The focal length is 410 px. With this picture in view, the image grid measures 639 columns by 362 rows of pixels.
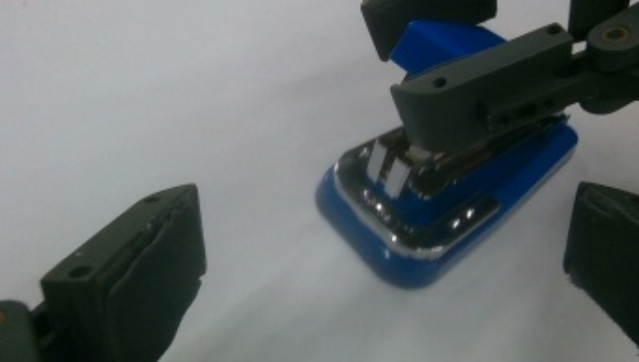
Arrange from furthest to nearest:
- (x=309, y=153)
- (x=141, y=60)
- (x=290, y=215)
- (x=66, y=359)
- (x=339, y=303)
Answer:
(x=141, y=60) → (x=309, y=153) → (x=290, y=215) → (x=339, y=303) → (x=66, y=359)

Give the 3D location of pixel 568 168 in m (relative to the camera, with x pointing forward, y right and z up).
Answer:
(0.192, 0.123, 0.006)

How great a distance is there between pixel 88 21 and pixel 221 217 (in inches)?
6.06

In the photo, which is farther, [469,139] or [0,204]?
[0,204]

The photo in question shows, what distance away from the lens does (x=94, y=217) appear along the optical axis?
5.68 inches

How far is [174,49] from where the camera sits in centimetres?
21.8

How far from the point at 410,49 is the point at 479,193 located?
61 mm

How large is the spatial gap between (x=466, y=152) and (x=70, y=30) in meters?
0.21

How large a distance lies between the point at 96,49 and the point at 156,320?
186mm

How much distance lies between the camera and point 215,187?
0.522 ft

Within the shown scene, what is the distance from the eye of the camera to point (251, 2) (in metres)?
0.26

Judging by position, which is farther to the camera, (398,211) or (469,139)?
(398,211)

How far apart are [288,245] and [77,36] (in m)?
0.17

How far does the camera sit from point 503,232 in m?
0.16

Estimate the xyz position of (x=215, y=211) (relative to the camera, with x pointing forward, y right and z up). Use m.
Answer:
(0.152, -0.038, -0.011)

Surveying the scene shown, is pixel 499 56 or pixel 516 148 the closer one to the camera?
pixel 499 56

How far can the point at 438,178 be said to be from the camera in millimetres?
138

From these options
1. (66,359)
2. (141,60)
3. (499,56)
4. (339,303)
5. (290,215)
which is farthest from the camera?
(141,60)

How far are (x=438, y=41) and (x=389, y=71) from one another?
0.11m

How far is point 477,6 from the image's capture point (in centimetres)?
13.5

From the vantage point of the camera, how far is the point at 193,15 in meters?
0.24

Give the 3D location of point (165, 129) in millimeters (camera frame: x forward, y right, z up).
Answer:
(177, -66, 22)

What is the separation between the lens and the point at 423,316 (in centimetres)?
13.3
